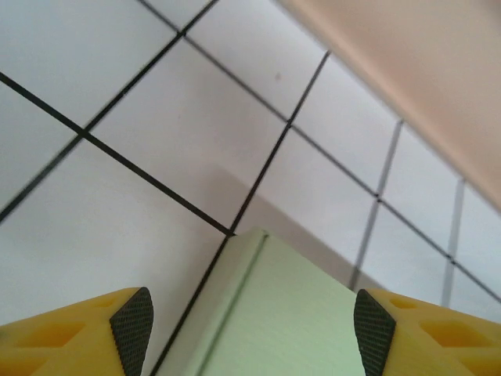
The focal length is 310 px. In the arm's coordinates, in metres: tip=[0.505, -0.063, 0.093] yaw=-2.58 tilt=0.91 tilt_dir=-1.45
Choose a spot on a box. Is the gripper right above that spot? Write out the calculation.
Box: at (273, 312)
Spot straight below the gripper: (174, 299)
Offset right in the picture: about 0.035 m
Offset up in the picture: about -0.006 m
Picture right, in the arm's axes = (cos(yaw), sin(yaw)) = (cos(-2.58), sin(-2.58)) = (-0.846, -0.533)
Picture up, in the arm's axes = (-sin(yaw), cos(yaw)) = (0.533, -0.846)
Move = offset right * picture right + offset up * picture up = 0.035 * (-0.846, -0.533) + (-0.006) * (0.533, -0.846) = (-0.033, -0.014) m
Goal = tip + move = (0.505, -0.063) + (-0.033, -0.014) = (0.472, -0.077) m
Length of the move = sqrt((-0.033)^2 + (-0.014)^2) = 0.036 m
Lined up (within 0.02 m)? 0.036 >= 0.02, so no
